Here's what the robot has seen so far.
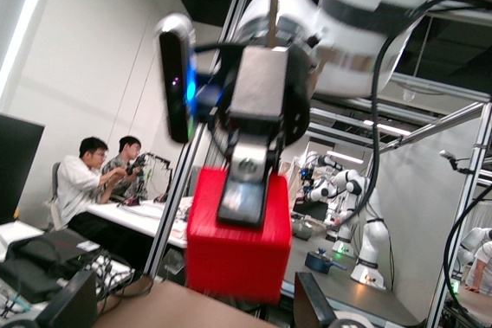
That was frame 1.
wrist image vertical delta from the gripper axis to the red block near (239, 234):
up: 0.3 inches
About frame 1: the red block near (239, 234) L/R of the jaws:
right
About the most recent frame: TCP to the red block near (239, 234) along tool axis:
1.8 inches
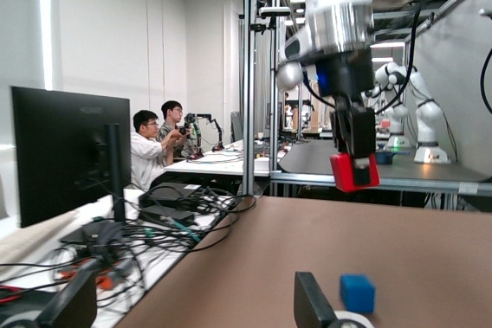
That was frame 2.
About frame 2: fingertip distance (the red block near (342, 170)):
13.8 inches
